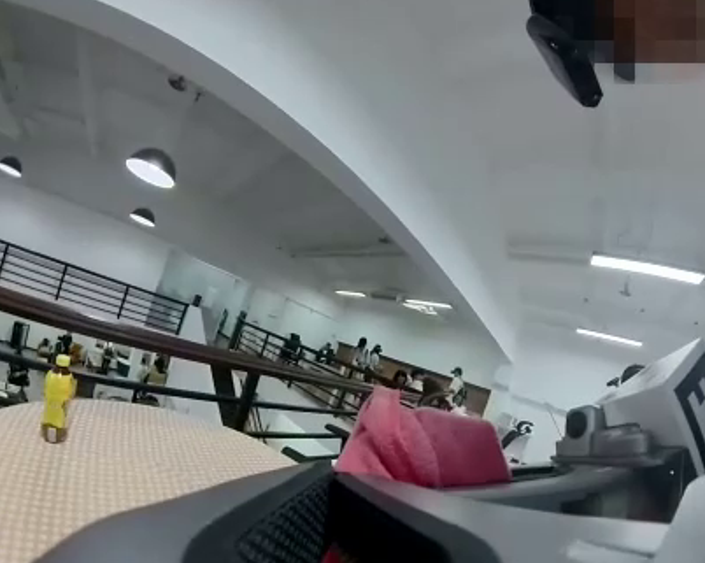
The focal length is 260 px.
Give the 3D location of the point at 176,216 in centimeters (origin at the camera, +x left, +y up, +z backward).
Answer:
(440.6, 182.2, -599.7)

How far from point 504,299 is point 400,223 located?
12.871 feet

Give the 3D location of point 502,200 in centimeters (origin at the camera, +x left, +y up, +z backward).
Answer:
(-215.1, 122.3, -363.4)

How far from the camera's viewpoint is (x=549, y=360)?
5.558m

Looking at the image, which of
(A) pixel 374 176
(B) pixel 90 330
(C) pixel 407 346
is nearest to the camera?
(B) pixel 90 330

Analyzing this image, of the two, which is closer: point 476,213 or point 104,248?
point 476,213

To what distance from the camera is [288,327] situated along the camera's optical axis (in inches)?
300.86

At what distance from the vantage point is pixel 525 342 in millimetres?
6040

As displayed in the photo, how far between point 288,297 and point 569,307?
735.4cm

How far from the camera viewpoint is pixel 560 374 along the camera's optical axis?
528.7 cm

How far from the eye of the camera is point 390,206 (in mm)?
1983

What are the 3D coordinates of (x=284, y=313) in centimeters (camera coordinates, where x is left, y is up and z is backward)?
(202.1, -91.3, -771.3)

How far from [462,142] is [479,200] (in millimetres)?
929

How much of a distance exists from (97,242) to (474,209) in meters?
7.785

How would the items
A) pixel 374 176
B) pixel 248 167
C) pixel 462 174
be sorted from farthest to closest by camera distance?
pixel 248 167 → pixel 462 174 → pixel 374 176

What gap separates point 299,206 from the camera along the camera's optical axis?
19.174 feet

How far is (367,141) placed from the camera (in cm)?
185.9

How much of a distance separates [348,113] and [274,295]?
21.859 ft

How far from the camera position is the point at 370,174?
1.833 metres

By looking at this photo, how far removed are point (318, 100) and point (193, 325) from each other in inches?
240.59

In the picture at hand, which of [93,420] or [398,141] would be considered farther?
[398,141]

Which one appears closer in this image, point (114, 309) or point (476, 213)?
point (476, 213)

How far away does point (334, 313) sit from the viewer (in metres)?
8.169
